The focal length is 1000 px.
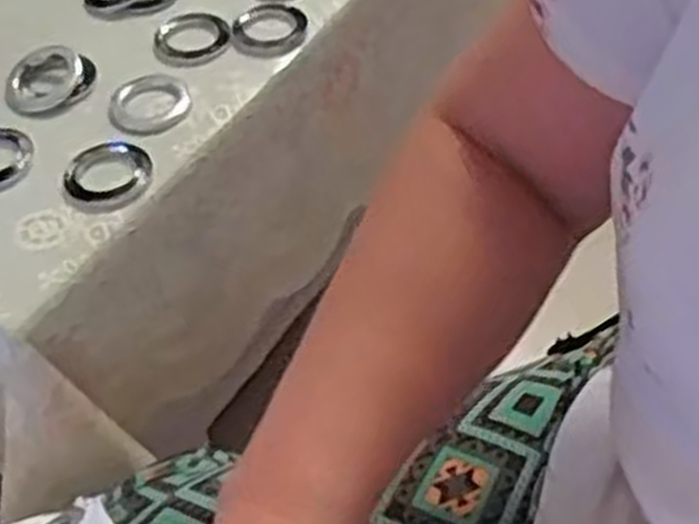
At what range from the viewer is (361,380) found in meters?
0.344

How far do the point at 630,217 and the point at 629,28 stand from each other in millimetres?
62

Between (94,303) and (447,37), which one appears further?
(447,37)

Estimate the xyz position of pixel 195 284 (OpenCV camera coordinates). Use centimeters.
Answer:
(-12.6, 1.8, 82.0)

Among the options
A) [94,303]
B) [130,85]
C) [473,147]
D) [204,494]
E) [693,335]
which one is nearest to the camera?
[693,335]

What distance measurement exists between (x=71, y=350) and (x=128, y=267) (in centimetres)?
7.2

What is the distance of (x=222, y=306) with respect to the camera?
34.31 inches

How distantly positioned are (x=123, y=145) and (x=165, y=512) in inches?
11.96

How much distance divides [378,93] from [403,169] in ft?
1.953

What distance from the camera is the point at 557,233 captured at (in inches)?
16.51

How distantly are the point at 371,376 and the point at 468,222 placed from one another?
76 mm

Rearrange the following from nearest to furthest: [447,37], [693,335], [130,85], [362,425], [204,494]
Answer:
[693,335]
[362,425]
[204,494]
[130,85]
[447,37]

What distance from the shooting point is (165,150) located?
74.9cm

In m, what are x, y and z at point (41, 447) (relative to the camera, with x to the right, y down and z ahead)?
(-0.217, 0.130, 0.710)

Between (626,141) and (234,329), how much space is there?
621 mm

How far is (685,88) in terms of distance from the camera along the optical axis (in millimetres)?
297

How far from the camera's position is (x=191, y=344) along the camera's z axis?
0.857 meters

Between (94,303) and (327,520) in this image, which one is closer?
(327,520)

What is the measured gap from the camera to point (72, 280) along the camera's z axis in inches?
26.79

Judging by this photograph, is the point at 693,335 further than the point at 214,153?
No

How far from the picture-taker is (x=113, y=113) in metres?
0.781

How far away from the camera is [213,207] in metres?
0.791

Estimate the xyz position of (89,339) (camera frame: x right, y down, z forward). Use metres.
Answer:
(-0.189, 0.056, 0.730)
